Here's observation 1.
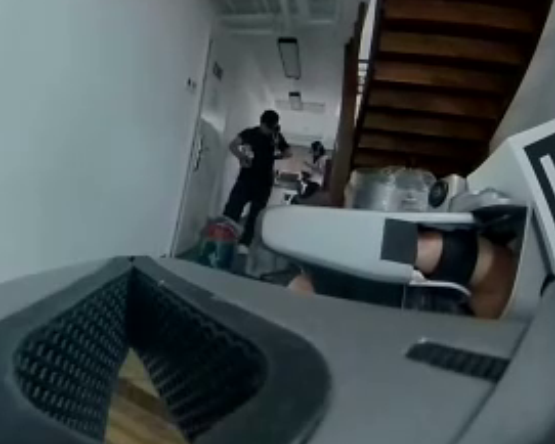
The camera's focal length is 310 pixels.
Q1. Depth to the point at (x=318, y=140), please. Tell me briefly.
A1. Estimated at 17.0 feet.

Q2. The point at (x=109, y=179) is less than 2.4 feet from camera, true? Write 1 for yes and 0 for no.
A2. 0

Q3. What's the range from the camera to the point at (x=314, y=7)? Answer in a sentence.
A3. I'd say 8.4 feet.

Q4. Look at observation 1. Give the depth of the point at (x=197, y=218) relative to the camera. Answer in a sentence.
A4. I'd say 10.2 feet.

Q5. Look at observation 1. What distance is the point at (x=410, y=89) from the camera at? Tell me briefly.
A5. Approximately 8.6 feet.

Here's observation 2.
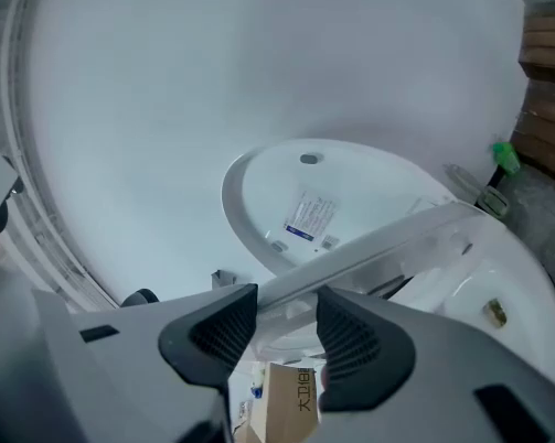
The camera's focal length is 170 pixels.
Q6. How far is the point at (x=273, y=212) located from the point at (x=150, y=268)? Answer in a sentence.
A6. My estimate is 3.1 feet.

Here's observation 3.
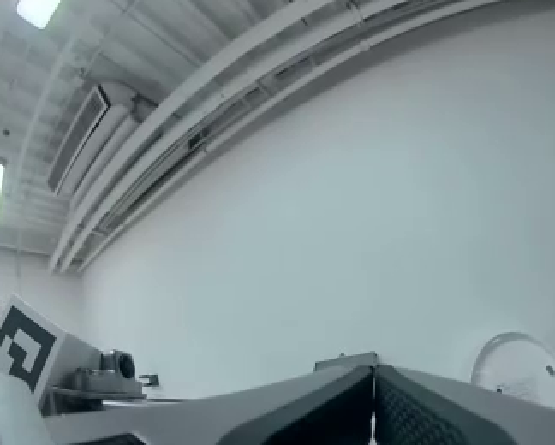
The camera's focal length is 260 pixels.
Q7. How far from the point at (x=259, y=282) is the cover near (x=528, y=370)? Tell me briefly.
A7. Around 4.3 feet.

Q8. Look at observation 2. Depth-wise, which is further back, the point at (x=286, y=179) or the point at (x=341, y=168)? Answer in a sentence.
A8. The point at (x=286, y=179) is the farther one.

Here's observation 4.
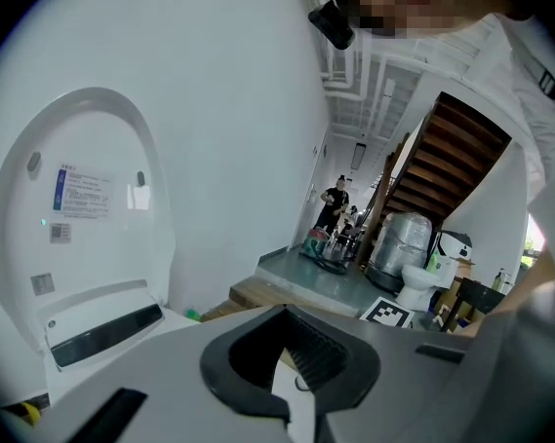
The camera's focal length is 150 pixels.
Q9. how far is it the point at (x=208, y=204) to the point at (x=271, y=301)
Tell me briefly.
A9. ~2.6 feet

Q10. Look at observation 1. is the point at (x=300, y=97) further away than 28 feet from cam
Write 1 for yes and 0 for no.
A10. 0

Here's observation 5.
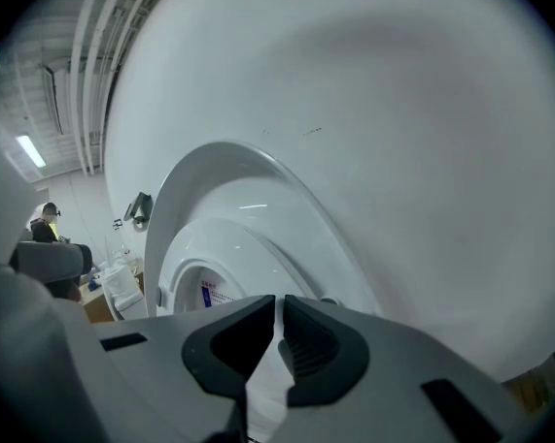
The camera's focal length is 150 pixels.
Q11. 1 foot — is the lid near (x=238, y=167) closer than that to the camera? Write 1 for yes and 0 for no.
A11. 1

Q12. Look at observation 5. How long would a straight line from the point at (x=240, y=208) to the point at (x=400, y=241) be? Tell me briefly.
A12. Roughly 0.6 feet in a straight line.

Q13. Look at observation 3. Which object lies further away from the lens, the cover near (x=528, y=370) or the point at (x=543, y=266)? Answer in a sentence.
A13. I'd go with the point at (x=543, y=266).

